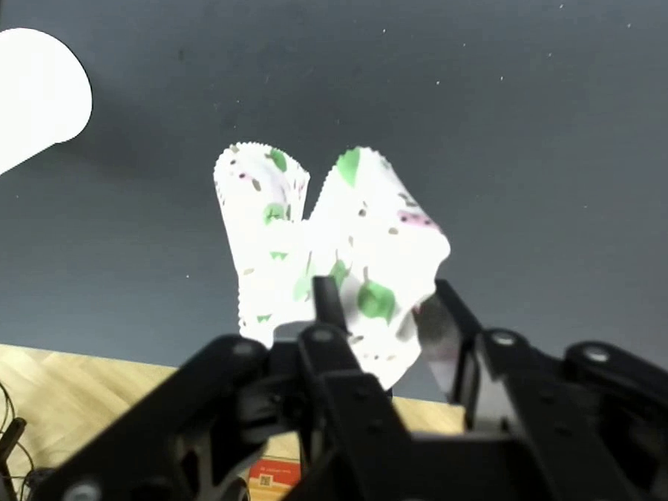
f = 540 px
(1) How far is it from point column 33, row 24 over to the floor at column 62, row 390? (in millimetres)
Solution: I get 1621 millimetres.
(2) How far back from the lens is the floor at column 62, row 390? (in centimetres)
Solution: Its depth is about 172.3 centimetres.
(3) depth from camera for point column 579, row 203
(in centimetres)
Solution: 47.7 centimetres from the camera.
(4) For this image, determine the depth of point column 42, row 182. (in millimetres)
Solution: It's 462 millimetres away.
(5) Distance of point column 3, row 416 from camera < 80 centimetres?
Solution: No
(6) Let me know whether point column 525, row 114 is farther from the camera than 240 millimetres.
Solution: Yes
